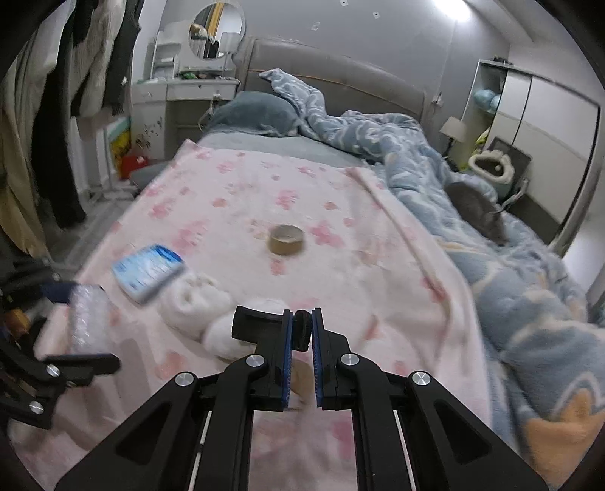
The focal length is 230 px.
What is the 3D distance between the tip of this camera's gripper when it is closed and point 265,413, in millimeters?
91

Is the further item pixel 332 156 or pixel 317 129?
pixel 317 129

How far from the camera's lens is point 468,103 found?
153.4 centimetres

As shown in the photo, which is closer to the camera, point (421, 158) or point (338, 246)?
point (338, 246)

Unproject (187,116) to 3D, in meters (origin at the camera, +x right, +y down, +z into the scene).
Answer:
(-0.837, -1.014, 1.327)

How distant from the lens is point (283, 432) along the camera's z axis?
13.7 centimetres

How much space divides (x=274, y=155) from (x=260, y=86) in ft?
3.517

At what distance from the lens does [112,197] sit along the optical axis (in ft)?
3.255

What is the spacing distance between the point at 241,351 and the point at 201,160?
0.509 m

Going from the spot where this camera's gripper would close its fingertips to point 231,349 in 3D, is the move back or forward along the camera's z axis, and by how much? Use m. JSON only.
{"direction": "forward", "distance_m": 0.022}

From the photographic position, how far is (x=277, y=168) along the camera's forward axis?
529 millimetres

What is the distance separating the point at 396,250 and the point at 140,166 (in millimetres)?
1662

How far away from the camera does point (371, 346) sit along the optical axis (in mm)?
216

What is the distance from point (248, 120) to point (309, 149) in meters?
0.330

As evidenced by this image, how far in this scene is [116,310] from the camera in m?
0.174

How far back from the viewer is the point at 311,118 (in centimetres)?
95.7

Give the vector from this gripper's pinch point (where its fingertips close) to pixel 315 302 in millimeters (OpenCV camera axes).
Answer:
(14, 15, 117)

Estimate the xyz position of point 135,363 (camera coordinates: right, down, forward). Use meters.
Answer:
(-0.141, 0.093, 0.143)

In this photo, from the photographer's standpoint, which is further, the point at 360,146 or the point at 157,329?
the point at 360,146

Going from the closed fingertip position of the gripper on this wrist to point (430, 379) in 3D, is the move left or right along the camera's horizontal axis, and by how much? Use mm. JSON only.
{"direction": "right", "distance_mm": 43}

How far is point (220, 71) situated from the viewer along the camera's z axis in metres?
1.215

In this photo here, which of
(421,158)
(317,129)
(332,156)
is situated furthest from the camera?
(317,129)

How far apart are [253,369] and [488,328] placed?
0.766ft

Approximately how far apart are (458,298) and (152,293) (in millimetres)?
312

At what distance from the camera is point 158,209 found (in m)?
0.324

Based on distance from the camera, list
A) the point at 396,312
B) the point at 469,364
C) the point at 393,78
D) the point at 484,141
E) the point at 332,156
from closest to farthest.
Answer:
1. the point at 469,364
2. the point at 396,312
3. the point at 332,156
4. the point at 393,78
5. the point at 484,141

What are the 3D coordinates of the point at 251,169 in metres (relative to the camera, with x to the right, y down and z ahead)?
(-0.115, -0.195, 0.498)
